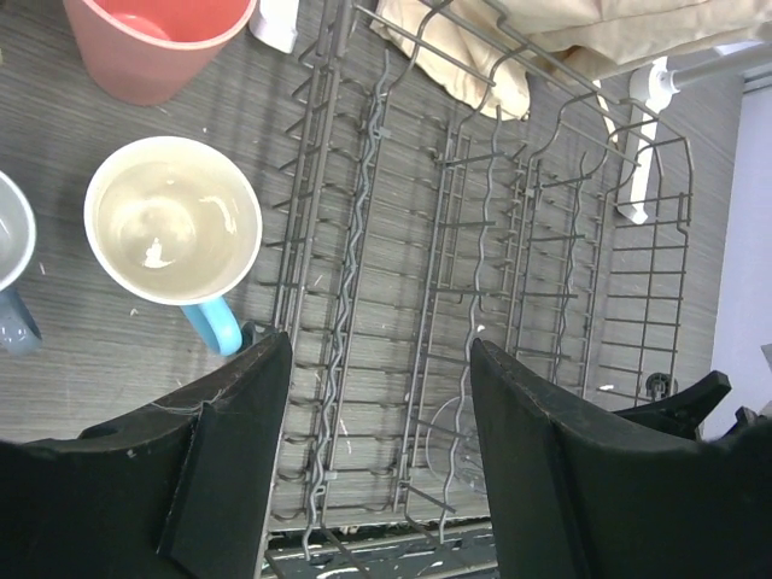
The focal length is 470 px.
Which is closer to the robot gripper's fingertips: the grey-blue mug at pixel (19, 334), or the glossy blue mug at pixel (173, 217)?
grey-blue mug
If the robot picked up the salmon-pink mug at pixel (142, 47), would it need to carry it left or right to reach the grey-blue mug at pixel (19, 334)?
left
If the glossy blue mug at pixel (173, 217) were pushed to the salmon-pink mug at pixel (142, 47), would it move closer to the viewer or farther from the viewer?
closer
Which direction in the image, down or up, should the grey-blue mug at pixel (19, 334) be moved toward the salmon-pink mug at pixel (142, 47)?
up
